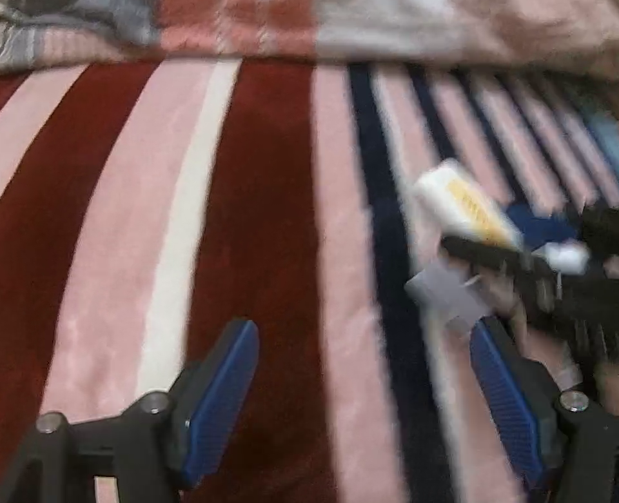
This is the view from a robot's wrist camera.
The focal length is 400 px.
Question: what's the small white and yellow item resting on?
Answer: striped fabric

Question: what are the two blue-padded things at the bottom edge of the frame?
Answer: gripper fingers

Question: Distance of the pale scrap @ (444, 293) from the lens?
Answer: 23.1 centimetres.

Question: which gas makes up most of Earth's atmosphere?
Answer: nitrogen

Question: If I'm looking through this camera, how far away is point (595, 303)?
Answer: 12.2 centimetres.

Question: Tell me if point (612, 376) is farther away than point (289, 429). (yes/no)
Answer: Yes.

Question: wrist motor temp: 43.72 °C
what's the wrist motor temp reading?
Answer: 43.72 °C

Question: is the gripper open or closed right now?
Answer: open

